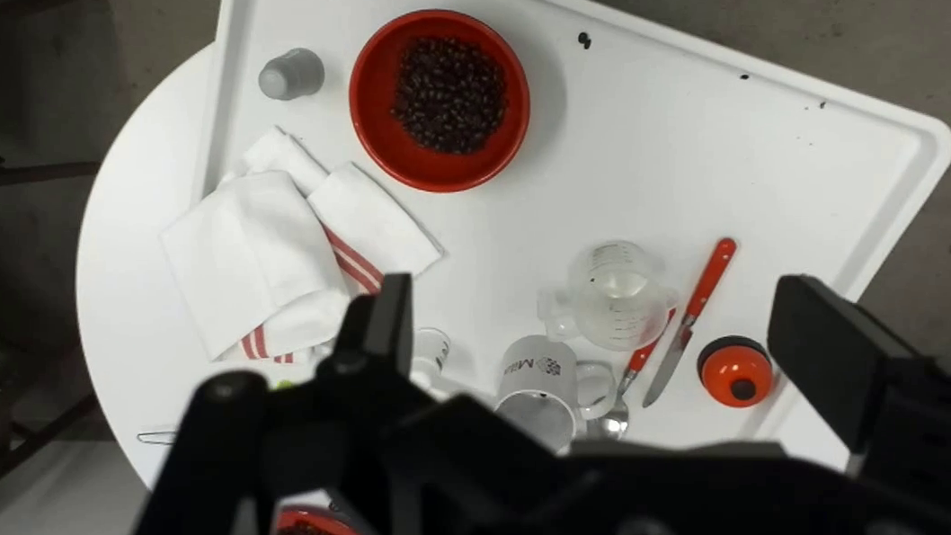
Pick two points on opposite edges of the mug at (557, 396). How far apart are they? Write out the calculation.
Real span ~ 11.2 cm
Opposite edges: (501, 368), (597, 417)
Span in pixels = sqrt((597 - 501)**2 + (417 - 368)**2) = 108 px
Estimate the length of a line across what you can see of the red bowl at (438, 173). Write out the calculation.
Real span ~ 16.0 cm
Opposite edges: (439, 10), (439, 191)
Span in pixels = 191 - 10 = 181 px
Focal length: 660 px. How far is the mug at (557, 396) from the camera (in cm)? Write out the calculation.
Distance from the camera = focal length * real span / span in pixels = 660 * 11.2 / 108 = 68.4 cm
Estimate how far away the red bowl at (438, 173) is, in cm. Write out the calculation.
Distance from the camera = focal length * real span / span in pixels = 660 * 16.0 / 181 = 58.3 cm
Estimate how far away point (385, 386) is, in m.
0.11
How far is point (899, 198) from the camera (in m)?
0.58
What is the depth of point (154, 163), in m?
0.74
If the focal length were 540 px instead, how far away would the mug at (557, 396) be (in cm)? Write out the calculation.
Distance from the camera = focal length * real span / span in pixels = 540 * 11.2 / 108 = 56.0 cm
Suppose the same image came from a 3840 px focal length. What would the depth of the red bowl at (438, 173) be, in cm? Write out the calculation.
Distance from the camera = focal length * real span / span in pixels = 3840 * 16.0 / 181 = 339.4 cm
